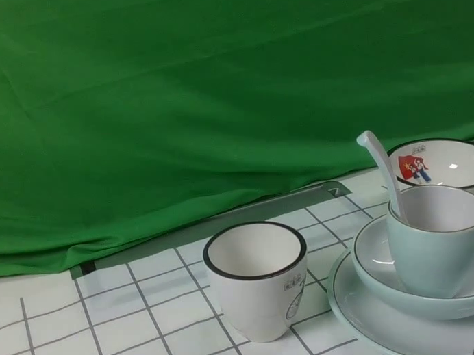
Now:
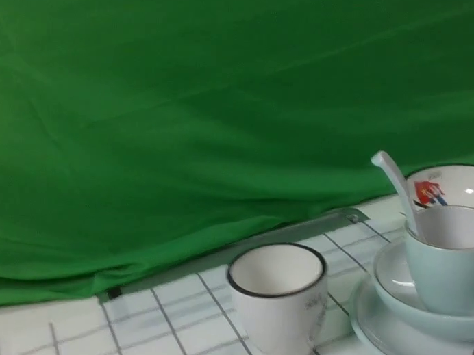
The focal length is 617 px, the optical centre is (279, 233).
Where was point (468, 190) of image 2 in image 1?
[452, 165]
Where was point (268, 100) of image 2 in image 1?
[247, 70]
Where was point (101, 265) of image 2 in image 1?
[73, 238]
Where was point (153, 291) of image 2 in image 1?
[128, 266]
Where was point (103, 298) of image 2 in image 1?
[75, 273]
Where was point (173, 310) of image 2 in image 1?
[148, 285]
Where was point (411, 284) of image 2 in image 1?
[391, 263]
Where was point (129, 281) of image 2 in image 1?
[104, 255]
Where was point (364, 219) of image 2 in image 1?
[346, 192]
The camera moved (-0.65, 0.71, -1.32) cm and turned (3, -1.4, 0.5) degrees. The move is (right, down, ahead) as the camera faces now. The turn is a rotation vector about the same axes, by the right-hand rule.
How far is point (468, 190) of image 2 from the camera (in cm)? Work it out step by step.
In image 1: (452, 165)
Lens distortion: small
With the camera's turn undone = (452, 165) rotated by (-3, 1.4, -0.5) degrees = (467, 196)
Shift in y = 196 - 190 = 6 px, too small to triangulate
Depth by eye: about 65.1 cm
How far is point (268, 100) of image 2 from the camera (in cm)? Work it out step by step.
In image 1: (247, 70)
Lens distortion: small
With the camera's turn undone = (247, 70) rotated by (-3, 1.4, -0.5) degrees = (261, 104)
Shift in x = 261 - 268 = -7 px, too small to triangulate
Depth by eye: about 62.1 cm
